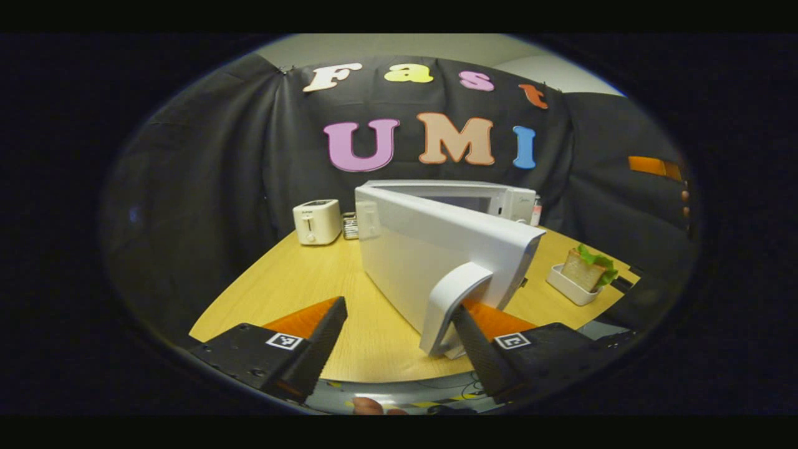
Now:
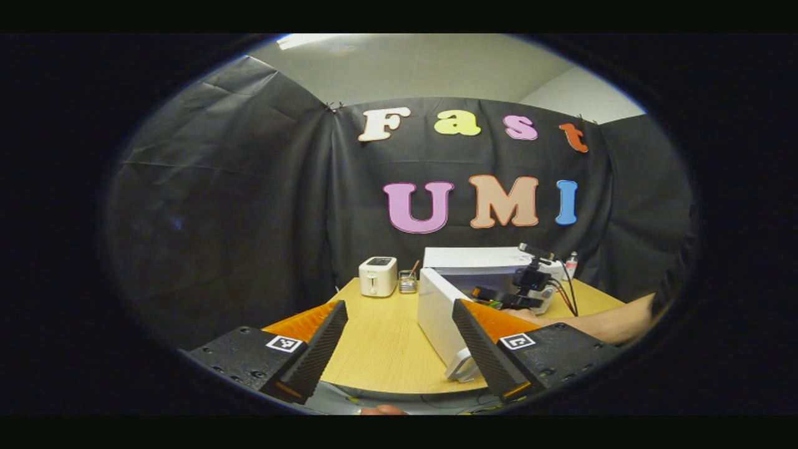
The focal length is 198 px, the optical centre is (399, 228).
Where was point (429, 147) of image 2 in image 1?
[377, 91]
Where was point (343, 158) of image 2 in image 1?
[284, 108]
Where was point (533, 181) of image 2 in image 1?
[488, 122]
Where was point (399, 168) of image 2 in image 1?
[342, 110]
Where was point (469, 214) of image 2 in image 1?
[418, 149]
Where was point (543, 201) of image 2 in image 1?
[499, 143]
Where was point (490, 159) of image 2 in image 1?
[441, 102]
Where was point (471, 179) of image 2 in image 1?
[419, 116]
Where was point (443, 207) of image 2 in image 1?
[388, 143]
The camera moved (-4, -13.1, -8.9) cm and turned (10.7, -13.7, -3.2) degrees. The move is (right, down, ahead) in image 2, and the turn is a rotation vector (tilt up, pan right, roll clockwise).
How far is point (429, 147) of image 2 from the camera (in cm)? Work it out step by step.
Same point in image 1: (377, 91)
Lens distortion: too large to triangulate
Estimated depth: about 86.6 cm
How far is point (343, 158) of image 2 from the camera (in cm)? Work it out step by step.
Same point in image 1: (284, 108)
Lens distortion: too large to triangulate
Estimated depth: about 94.4 cm
